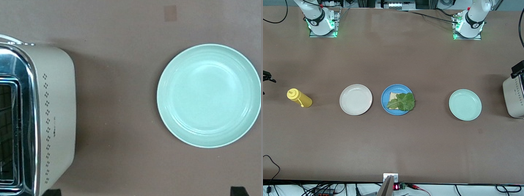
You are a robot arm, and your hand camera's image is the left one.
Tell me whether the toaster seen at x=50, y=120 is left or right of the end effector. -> left
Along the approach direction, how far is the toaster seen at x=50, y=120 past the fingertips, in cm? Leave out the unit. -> 25.8
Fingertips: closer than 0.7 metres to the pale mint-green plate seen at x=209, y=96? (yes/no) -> Yes.
